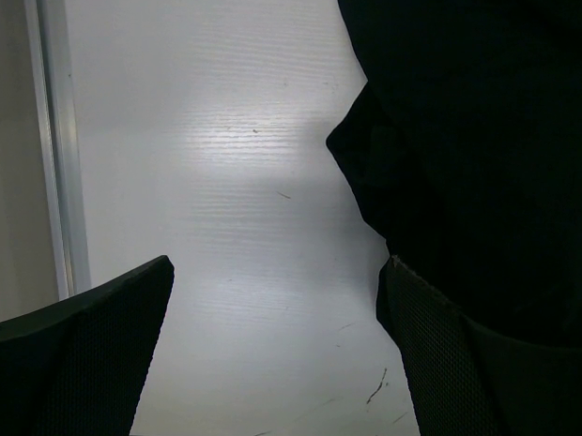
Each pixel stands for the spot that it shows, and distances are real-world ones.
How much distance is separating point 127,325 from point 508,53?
1.006 ft

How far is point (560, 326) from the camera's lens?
28.0cm

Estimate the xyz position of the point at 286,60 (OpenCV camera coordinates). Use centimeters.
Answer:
(-0.3, -12.3, 28.7)

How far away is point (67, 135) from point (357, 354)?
315 millimetres

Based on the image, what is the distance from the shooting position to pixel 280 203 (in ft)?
1.01

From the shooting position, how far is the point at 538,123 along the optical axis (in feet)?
0.90

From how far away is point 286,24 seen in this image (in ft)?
0.93

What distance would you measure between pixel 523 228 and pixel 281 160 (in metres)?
0.19

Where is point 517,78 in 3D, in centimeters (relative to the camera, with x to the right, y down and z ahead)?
(17.0, -10.5, 27.3)

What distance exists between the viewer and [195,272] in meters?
0.32

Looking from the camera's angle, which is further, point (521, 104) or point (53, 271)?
point (53, 271)

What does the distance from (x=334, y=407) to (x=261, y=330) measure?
102 mm

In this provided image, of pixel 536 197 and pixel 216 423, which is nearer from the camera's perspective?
pixel 536 197

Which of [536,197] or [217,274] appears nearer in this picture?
[536,197]

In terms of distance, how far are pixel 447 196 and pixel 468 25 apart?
127mm

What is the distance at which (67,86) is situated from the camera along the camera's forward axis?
0.987ft

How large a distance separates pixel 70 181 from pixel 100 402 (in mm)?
275

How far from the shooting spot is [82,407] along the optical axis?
0.09 meters

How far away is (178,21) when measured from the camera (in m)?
0.29

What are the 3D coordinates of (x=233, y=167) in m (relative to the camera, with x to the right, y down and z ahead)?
(-0.048, -0.042, 0.305)

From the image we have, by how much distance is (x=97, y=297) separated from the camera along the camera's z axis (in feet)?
0.32
